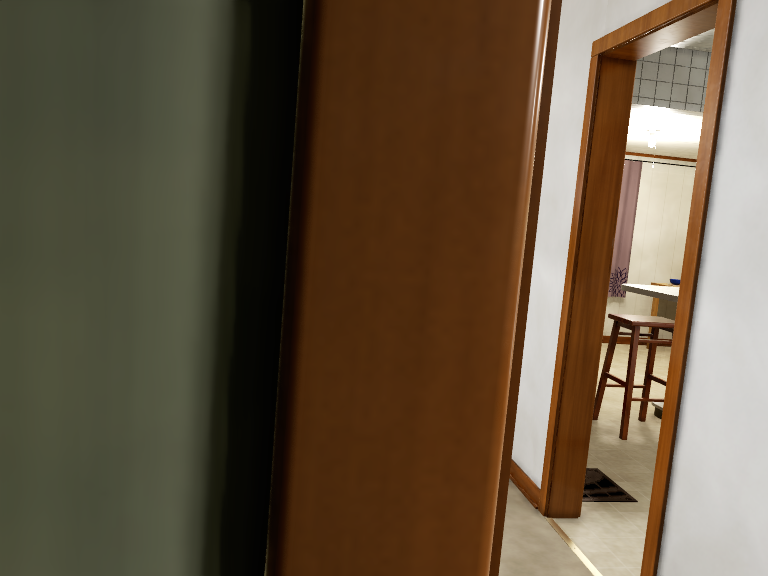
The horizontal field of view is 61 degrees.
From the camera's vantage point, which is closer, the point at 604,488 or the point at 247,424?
the point at 247,424

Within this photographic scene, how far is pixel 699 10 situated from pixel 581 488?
1938 millimetres

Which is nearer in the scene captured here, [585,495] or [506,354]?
[506,354]

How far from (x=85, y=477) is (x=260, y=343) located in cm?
6.2

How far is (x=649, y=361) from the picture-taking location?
435.0 cm

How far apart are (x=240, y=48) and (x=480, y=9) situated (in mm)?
65

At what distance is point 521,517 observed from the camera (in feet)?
9.239

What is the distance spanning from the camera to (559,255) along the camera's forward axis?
2898 millimetres

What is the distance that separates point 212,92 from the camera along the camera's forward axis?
0.578 feet

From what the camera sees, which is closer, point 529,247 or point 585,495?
point 529,247

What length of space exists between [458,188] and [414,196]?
12mm

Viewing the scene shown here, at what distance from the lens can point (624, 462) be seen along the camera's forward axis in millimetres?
3621

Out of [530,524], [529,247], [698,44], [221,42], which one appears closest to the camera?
[221,42]

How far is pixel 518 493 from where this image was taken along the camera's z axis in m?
3.067

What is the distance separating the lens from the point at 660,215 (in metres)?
7.472

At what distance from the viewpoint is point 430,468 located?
0.592 ft

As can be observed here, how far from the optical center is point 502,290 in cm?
17.8

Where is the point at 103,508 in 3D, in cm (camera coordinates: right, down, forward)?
(-8.0, 6.3, 18.5)

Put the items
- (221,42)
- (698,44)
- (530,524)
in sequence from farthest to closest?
(698,44)
(530,524)
(221,42)

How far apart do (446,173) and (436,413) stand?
65 millimetres

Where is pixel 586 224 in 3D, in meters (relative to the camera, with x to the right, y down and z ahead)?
(0.845, -0.265, 2.699)

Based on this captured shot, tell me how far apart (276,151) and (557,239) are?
287.2 centimetres

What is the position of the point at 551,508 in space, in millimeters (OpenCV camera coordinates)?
(734, 966, 2836)
